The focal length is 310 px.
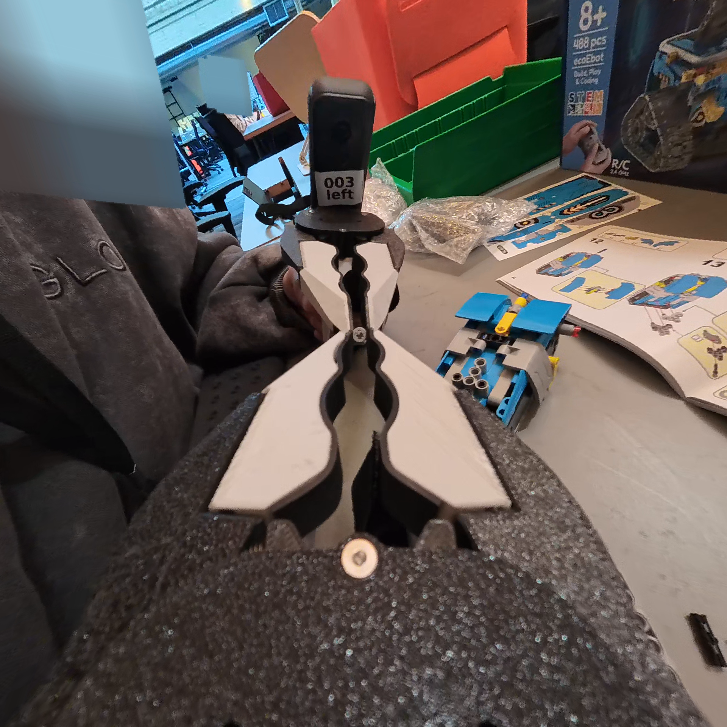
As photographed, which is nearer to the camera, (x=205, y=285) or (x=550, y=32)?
(x=205, y=285)

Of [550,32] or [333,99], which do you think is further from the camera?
[550,32]

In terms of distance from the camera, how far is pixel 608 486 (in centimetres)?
17.1

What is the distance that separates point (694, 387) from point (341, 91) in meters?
0.285

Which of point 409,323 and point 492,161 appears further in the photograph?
point 492,161

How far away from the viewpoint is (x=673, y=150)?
1.019 feet

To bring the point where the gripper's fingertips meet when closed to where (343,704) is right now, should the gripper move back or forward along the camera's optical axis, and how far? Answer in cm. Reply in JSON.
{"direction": "back", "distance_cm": 11.5}

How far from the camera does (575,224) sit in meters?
0.342

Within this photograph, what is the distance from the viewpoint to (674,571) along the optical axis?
0.462 ft

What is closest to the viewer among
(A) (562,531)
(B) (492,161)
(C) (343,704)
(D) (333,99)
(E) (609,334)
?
(C) (343,704)

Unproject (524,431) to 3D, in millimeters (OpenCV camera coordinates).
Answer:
(109, 46, 207)

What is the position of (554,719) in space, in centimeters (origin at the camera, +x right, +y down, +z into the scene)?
(2.3, 4.3, 3.7)

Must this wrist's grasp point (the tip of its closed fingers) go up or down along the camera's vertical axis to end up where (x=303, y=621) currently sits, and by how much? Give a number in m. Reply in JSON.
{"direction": "down", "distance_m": 0.053}

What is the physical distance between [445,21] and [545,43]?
0.480 m

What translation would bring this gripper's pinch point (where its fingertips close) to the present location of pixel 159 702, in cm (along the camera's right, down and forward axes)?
(-2.4, 5.7, -11.4)

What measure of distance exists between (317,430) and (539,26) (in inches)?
43.95

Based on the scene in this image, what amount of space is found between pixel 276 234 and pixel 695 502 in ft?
2.344

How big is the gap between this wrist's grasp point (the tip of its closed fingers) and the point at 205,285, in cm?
28.6

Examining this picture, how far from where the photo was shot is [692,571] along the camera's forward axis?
0.139 m

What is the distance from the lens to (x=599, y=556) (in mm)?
55

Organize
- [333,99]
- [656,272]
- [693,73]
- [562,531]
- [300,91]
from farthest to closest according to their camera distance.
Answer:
[300,91] > [693,73] > [656,272] > [333,99] > [562,531]

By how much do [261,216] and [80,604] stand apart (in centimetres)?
72.4

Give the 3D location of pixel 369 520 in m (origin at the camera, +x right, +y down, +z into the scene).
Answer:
(0.004, 0.099, 0.192)

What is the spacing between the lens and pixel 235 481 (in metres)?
0.068

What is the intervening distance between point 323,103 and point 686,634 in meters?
0.330

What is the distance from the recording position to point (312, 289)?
183 millimetres

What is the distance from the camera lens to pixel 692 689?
0.388ft
